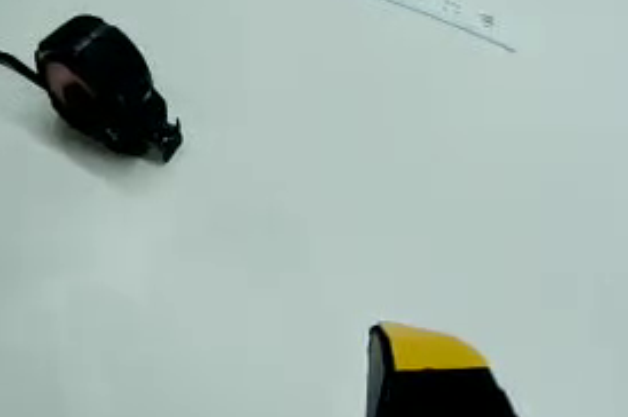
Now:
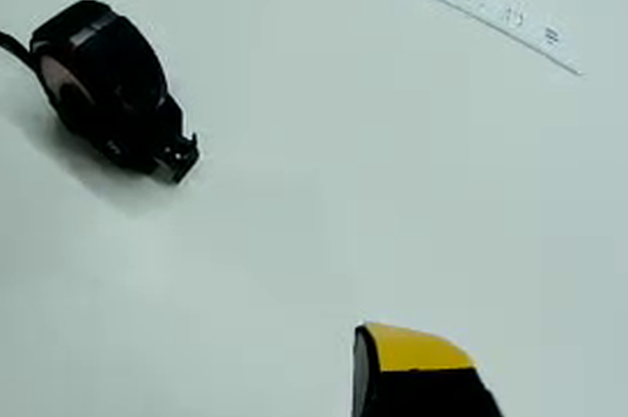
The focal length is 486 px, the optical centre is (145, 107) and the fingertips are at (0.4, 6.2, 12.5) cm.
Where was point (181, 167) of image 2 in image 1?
[169, 147]
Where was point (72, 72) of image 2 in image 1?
[75, 72]
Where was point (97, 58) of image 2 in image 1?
[94, 61]
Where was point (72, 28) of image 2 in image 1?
[73, 38]
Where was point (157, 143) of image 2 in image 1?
[146, 129]
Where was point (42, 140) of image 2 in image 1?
[45, 137]
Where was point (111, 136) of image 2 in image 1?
[108, 124]
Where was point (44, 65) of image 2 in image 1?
[49, 70]
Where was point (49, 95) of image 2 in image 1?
[51, 96]
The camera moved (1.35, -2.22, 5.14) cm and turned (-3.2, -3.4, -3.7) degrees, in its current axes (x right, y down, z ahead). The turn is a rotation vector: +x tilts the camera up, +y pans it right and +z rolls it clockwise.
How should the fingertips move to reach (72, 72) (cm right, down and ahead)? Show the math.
Same point in image 1: (75, 72)
Lens distortion: small
Without the rotation = (75, 72) rotated by (3.2, 3.4, 3.7) degrees = (107, 41)
Disparity in x = 107 - 72 = 35 px
Pixels from centre = 107 - 145 = -38 px
Depth = (focal length * move right - pixels from centre * move ahead) / disparity = (486 * 1.35 - (-38) * 5.14) / 35 = (656.1 - (-195.32)) / 35 = 851.42 / 35 = 24.3 cm
Right of the camera = (x - centre x) * depth / focal length = (72 - 145) * 24.3 / 486 = -3.7 cm
Down from the camera = (y - centre y) * depth / focal length = (72 - 107) * 24.3 / 486 = -1.8 cm
From the fingertips = (right, down, depth) - fingertips = (-3.7, -1.8, 24.3) - (0.4, 6.2, 12.5) = (-4.1, -8.0, 11.8) cm
Would closing now pinch that exact spot? no
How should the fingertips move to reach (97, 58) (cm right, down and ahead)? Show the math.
Same point in image 1: (94, 61)
Lens distortion: small
Without the rotation = (94, 61) rotated by (3.2, 3.4, 3.7) degrees = (127, 31)
Disparity in x = 127 - 97 = 30 px
Pixels from centre = 127 - 145 = -18 px
Depth = (focal length * move right - pixels from centre * move ahead) / disparity = (486 * 1.35 - (-18) * 5.14) / 30 = (656.1 - (-92.52)) / 30 = 748.62 / 30 = 25.0 cm
Right of the camera = (x - centre x) * depth / focal length = (97 - 145) * 25.0 / 486 = -2.5 cm
Down from the camera = (y - centre y) * depth / focal length = (58 - 107) * 25.0 / 486 = -2.5 cm
From the fingertips = (right, down, depth) - fingertips = (-2.5, -2.5, 25.0) - (0.4, 6.2, 12.5) = (-2.9, -8.7, 12.5) cm
Would closing now pinch that exact spot? no
